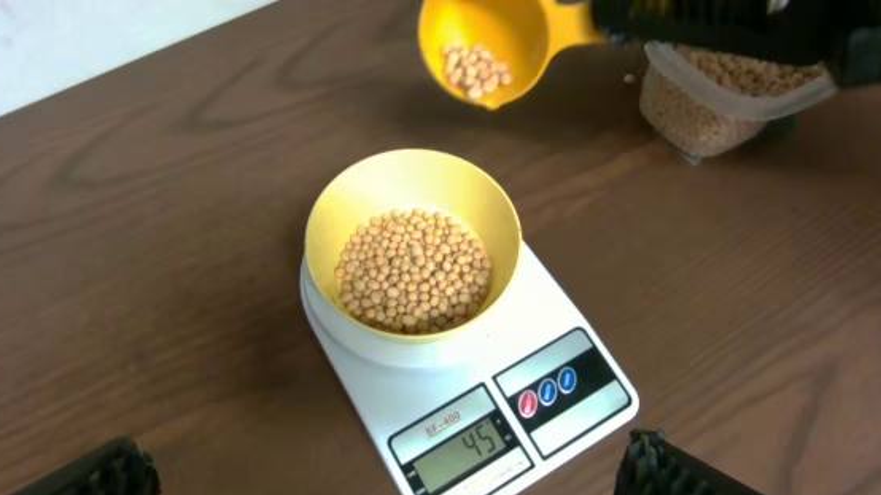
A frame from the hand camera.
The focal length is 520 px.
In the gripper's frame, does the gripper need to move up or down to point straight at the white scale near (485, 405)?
down

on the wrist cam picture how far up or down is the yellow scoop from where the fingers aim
up: 7.5cm

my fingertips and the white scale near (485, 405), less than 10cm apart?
no

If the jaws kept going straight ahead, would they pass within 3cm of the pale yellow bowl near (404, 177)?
yes

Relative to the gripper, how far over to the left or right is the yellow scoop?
right: 6.2cm

